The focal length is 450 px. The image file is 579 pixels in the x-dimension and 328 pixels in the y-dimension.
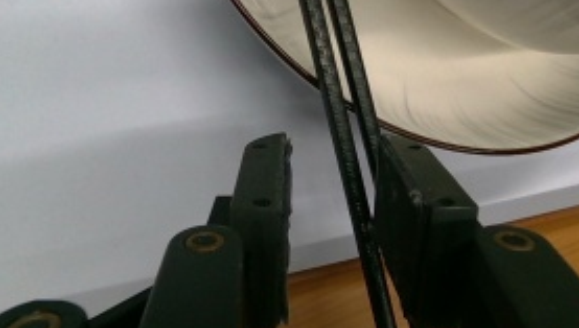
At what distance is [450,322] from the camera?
8.0cm

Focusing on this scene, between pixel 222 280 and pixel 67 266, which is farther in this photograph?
pixel 67 266

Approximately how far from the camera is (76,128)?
0.12 meters

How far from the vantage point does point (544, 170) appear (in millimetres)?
166

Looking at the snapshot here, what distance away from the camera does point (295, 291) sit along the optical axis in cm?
12.5

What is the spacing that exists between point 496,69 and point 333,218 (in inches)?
3.19

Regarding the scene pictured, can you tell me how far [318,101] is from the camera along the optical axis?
0.475 feet

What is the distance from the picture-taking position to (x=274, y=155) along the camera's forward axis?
9.4 centimetres

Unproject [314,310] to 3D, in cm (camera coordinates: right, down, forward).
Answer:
(0.7, 4.1, 12.6)

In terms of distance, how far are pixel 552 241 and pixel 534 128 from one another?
0.143 ft

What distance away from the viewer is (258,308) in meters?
0.08

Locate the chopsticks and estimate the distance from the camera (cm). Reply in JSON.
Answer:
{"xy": [327, 80], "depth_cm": 9.6}

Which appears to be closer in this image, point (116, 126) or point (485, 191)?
point (116, 126)

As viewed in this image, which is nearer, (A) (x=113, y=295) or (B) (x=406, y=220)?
(B) (x=406, y=220)

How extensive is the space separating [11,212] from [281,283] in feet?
0.26

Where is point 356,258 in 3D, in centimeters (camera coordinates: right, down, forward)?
(1.9, 2.7, 12.9)

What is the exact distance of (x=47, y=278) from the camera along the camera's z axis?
0.12m
